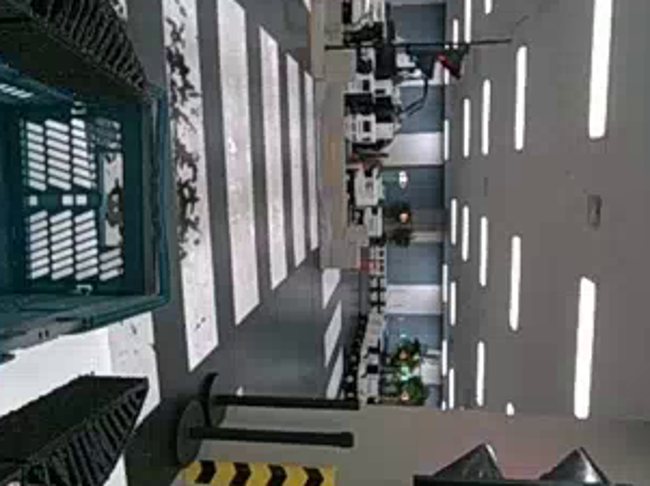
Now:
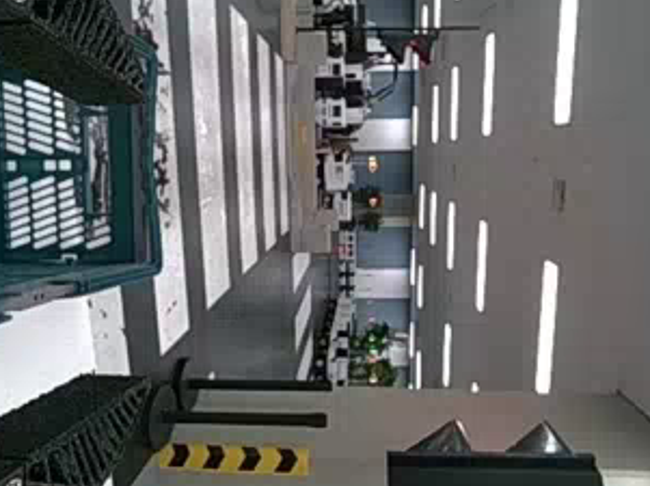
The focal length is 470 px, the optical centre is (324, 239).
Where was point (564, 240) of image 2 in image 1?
[601, 256]
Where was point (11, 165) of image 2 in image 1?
[33, 200]
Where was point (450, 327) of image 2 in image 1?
[484, 345]
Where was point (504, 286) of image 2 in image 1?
[539, 303]
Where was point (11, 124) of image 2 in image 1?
[33, 161]
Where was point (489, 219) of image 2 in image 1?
[522, 234]
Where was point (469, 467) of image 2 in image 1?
out of view
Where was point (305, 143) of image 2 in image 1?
[335, 159]
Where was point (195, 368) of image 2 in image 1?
[223, 384]
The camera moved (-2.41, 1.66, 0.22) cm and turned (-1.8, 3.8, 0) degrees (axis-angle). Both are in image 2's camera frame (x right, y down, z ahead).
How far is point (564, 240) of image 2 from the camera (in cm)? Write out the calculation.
Same point in image 1: (601, 256)
Lens distortion: small
Without the rotation = (601, 256) rotated by (1.8, -3.8, 0) degrees = (560, 241)
Parallax in x = 560 − 564 = -4 px, too small to triangulate
Estimated depth ≈ 381.2 cm
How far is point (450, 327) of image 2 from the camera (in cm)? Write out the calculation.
Same point in image 1: (484, 345)
Lens distortion: small
Without the rotation = (484, 345) rotated by (1.8, -3.8, 0) degrees = (449, 328)
Parallax in x = 449 − 450 = -1 px, too small to triangulate
Estimated depth ≈ 826.3 cm
